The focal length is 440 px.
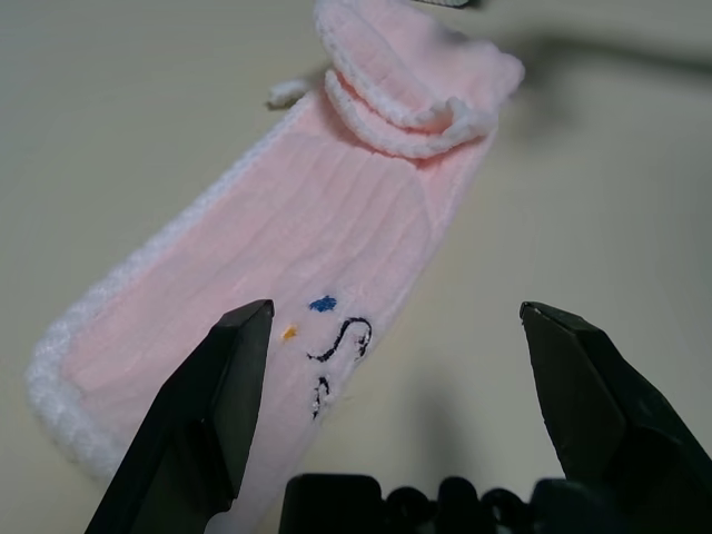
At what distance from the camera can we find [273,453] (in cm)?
15.4

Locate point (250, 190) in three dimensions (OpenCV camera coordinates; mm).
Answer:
(-55, -44, 233)

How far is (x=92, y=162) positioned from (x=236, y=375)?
21.6 centimetres

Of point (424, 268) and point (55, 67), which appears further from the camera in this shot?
point (55, 67)

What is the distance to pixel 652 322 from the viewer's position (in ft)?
0.66

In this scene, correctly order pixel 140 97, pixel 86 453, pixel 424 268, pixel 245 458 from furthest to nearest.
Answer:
pixel 140 97
pixel 424 268
pixel 86 453
pixel 245 458

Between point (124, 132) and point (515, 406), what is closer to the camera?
point (515, 406)

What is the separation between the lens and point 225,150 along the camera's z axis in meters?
0.26

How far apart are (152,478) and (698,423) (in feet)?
0.66

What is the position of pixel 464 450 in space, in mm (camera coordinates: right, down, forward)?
(40, 65, 161)

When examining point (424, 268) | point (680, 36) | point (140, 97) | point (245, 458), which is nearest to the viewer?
point (245, 458)

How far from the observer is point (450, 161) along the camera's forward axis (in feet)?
0.83

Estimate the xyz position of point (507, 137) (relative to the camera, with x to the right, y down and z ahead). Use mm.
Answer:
(101, -90, 287)

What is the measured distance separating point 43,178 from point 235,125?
110 mm

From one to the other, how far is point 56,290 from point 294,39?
0.887ft

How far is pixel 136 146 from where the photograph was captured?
258mm

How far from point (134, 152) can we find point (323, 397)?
188 mm

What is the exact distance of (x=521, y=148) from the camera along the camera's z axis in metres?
0.28

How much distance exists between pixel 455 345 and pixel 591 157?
177 mm

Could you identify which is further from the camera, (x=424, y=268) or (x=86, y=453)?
(x=424, y=268)

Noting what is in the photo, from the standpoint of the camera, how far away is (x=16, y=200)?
0.23 metres

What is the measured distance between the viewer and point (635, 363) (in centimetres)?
18.8

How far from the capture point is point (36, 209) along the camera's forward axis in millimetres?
222
